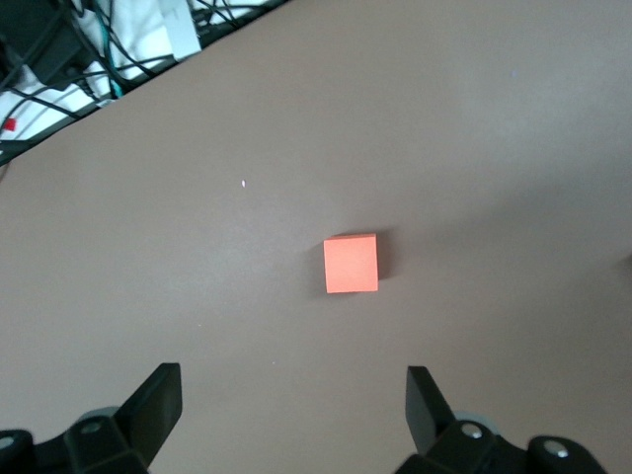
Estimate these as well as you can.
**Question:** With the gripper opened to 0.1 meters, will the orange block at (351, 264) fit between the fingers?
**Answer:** yes

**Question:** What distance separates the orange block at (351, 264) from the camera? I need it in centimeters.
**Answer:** 44.2 centimeters

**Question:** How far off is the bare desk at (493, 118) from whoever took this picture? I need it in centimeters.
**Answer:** 46.4 centimeters

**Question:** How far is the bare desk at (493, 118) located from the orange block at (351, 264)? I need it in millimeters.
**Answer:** 249 millimeters

